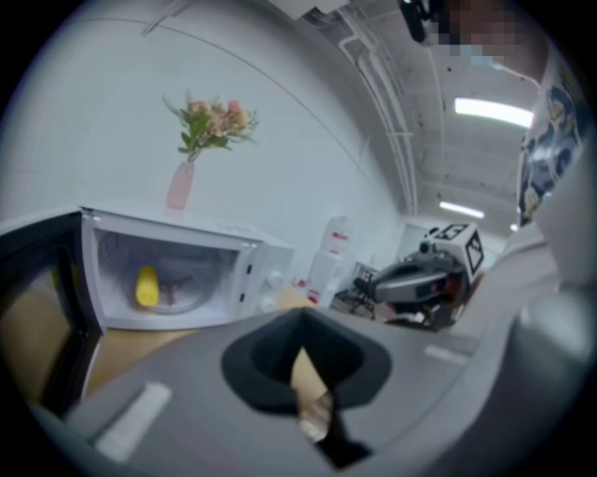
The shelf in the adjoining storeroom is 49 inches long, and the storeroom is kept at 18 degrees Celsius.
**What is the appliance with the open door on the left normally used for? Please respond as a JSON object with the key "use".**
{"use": "heating food"}

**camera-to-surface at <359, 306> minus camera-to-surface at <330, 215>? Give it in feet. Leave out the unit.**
3.2

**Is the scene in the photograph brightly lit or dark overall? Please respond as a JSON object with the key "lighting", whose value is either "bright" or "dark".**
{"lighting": "bright"}

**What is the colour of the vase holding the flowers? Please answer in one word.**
Pink

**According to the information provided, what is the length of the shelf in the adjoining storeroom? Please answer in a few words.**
49 inches

